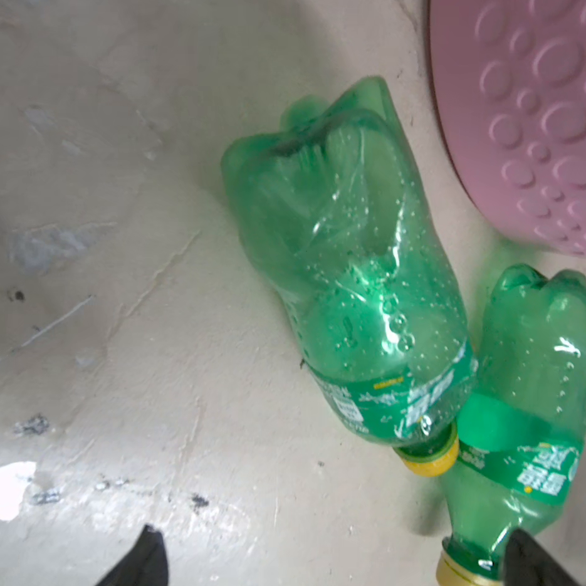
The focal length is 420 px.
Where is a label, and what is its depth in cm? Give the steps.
Position in the image: (536, 471)
Endpoints: (470, 466), (573, 476)
Size in the image = √((573 - 470)² + (476 - 466)²) = 103 px
True size ≈ 4.7 cm
Depth = focal length · true size / size in the image = 420 · 4.7 / 103 = 19.2 cm
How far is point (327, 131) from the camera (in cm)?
10.9
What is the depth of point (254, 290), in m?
0.164
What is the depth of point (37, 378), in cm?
13.0
